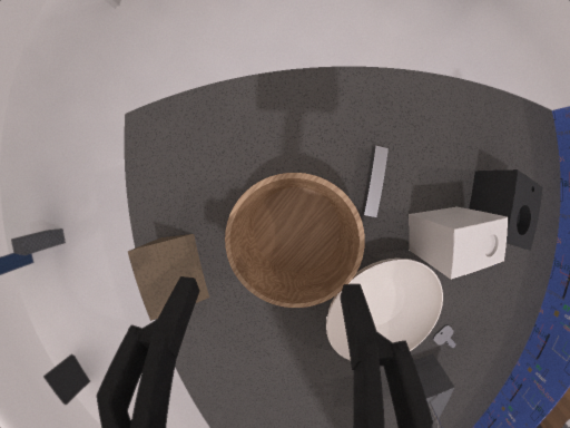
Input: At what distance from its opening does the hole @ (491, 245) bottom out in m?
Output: 0.004 metres
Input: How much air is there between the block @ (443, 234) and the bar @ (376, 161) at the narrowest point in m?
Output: 0.037 metres
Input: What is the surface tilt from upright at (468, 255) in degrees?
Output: 90 deg
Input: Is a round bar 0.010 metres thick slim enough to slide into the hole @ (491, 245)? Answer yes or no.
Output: yes
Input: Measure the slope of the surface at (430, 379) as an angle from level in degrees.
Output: 90 deg
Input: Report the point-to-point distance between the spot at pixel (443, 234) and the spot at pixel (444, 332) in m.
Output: 0.179 metres
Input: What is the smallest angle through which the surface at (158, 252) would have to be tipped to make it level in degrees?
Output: 51 deg
